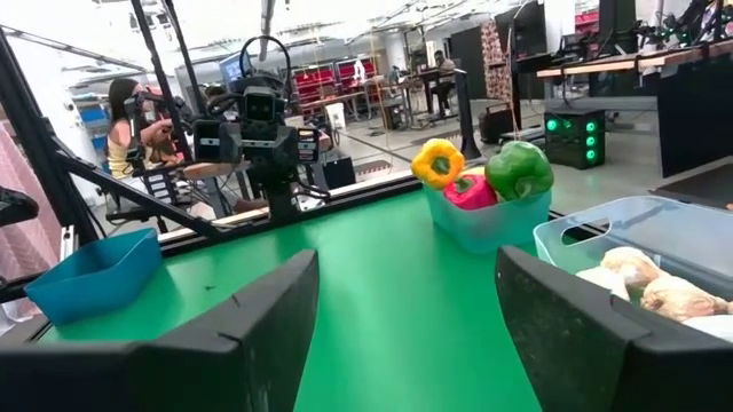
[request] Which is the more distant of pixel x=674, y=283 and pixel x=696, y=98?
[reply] pixel x=696, y=98
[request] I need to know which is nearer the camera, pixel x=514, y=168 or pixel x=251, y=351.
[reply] pixel x=251, y=351
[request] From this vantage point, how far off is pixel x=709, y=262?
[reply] approximately 321 mm
